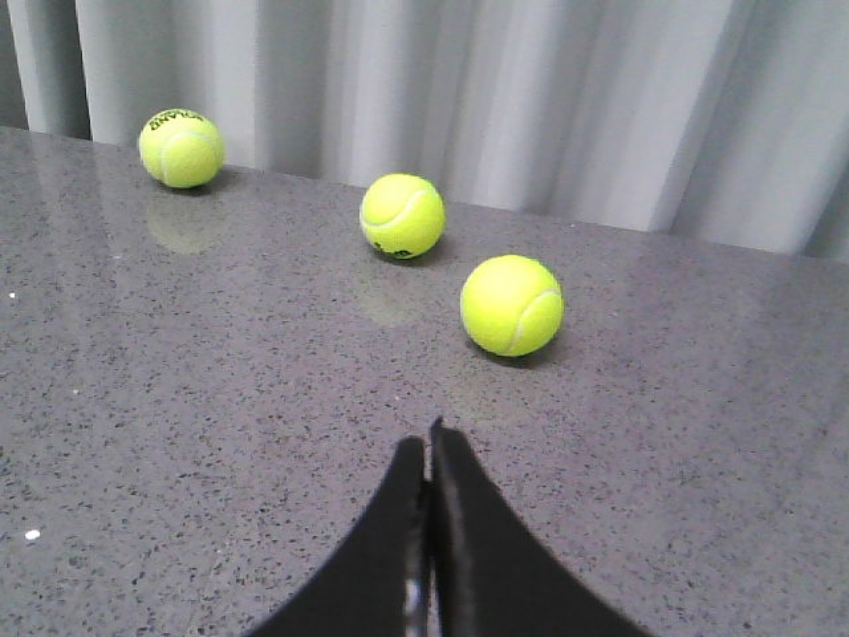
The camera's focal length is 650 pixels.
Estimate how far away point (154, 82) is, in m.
0.63
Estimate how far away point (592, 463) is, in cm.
36.3
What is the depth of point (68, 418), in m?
0.34
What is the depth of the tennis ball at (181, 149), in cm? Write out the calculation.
Physical size ~ 6.5 cm
Endpoints: (181, 109), (181, 187)
Size in pixels = 187 - 109 = 78 px
Depth = focal length * physical size / size in pixels = 650 * 6.5 / 78 = 54.2 cm
